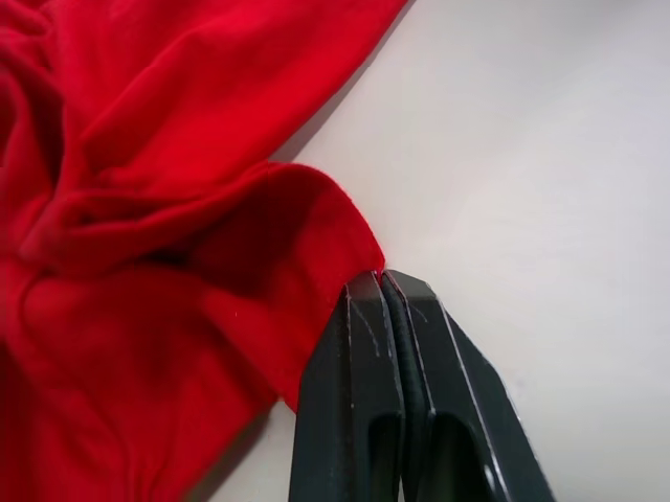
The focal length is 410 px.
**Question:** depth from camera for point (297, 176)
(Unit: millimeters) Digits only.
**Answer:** 102

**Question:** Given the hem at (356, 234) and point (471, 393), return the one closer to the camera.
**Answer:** point (471, 393)

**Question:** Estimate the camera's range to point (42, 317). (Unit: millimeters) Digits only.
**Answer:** 108

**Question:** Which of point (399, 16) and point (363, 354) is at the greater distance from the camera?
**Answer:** point (399, 16)

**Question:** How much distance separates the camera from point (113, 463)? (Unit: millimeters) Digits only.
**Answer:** 107

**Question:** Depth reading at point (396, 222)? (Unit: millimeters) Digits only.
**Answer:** 111

